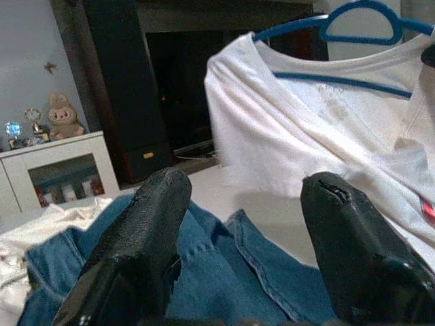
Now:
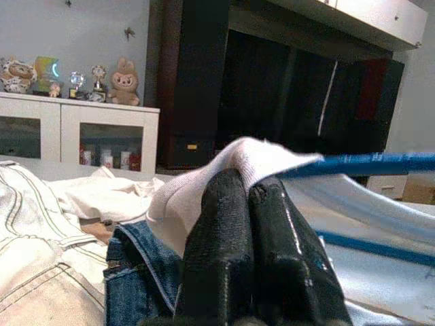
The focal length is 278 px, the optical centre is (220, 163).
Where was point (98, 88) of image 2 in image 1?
[38, 130]
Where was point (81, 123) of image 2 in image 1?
[29, 170]
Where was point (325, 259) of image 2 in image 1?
on the gripper
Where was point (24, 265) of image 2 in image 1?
out of view
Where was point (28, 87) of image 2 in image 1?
out of view
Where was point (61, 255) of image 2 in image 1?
out of view
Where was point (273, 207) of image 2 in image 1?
on the gripper
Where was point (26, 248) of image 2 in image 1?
out of view
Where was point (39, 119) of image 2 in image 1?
out of view
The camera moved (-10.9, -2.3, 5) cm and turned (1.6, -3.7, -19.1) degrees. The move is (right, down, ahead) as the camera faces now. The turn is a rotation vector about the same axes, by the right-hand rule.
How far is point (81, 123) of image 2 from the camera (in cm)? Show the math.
Same point in image 1: (29, 170)
Lens distortion: small
Corrected for the turn = (29, 170) rotated by (-1.6, 3.7, 19.1) degrees = (61, 120)
Parallax in x = 61 - 81 = -20 px
Pixels from centre = 61 - 220 = -159 px
Depth = (focal length × move right - pixels from centre × move ahead) / parallax = (278 × (-10.9) - (-159) × 5) / (-20) = (-3030.2 - (-795)) / (-20) = -2235.2 / (-20) = 111.8 cm
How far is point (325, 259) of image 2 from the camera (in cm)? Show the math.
Same point in image 1: it moves with the camera, so can't triangulate
Estimated depth ≈ 6.4 cm
